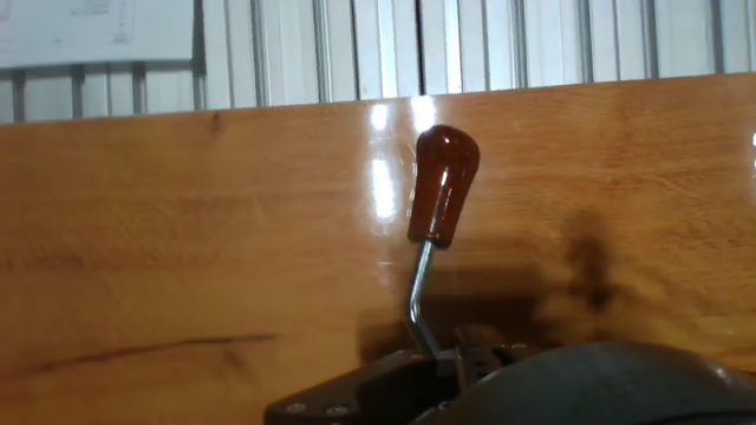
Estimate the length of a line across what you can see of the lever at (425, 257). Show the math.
Physical size: about 14.1 cm
Edge pixels: (410, 330), (453, 128)
Apparent size = sqrt((453 - 410)^2 + (330 - 128)^2) = 207 px
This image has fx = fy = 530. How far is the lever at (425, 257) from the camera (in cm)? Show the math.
Distance = focal length * physical size / apparent size = 530 * 14.1 / 207 = 36.1 cm
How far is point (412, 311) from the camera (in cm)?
37.1
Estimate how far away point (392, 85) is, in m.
0.382
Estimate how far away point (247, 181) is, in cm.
38.3
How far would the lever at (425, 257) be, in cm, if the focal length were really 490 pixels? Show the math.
Distance = focal length * physical size / apparent size = 490 * 14.1 / 207 = 33.4 cm
